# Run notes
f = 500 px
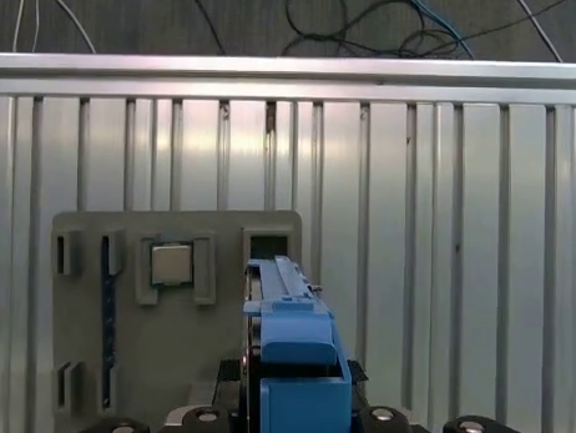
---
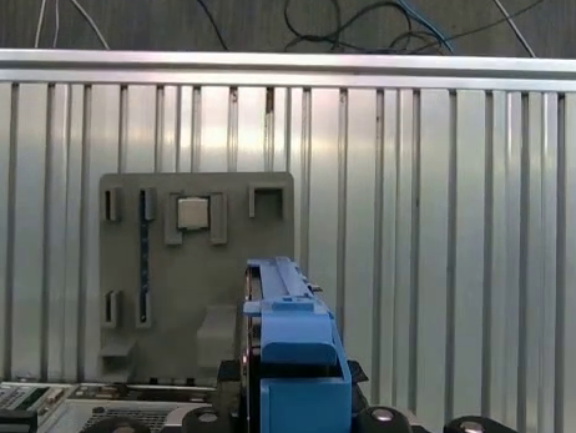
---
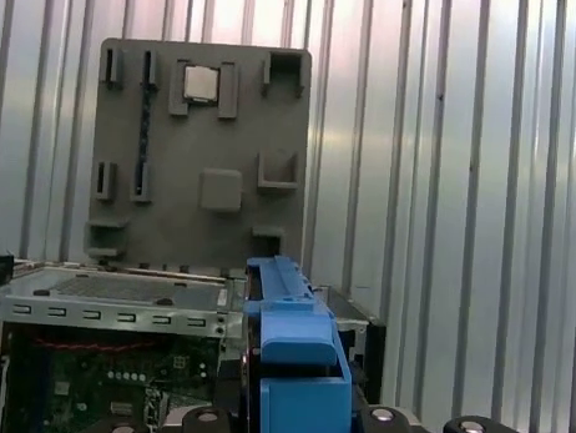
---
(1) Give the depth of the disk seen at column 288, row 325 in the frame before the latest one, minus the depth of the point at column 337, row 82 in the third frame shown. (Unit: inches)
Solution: -14.4 inches
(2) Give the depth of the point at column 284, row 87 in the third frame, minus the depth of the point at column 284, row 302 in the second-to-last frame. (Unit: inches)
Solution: 13.3 inches
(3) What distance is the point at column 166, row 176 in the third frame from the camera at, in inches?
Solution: about 18.6 inches
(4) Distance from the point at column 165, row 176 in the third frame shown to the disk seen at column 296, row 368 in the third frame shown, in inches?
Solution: about 14.7 inches
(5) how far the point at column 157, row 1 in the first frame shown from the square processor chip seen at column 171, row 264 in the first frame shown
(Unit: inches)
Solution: about 41.4 inches
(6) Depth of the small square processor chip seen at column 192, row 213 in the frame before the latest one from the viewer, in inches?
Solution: about 20.3 inches
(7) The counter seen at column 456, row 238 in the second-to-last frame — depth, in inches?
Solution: about 21.7 inches
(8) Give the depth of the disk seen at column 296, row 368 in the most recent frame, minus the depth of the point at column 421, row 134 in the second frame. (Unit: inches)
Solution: -16.5 inches
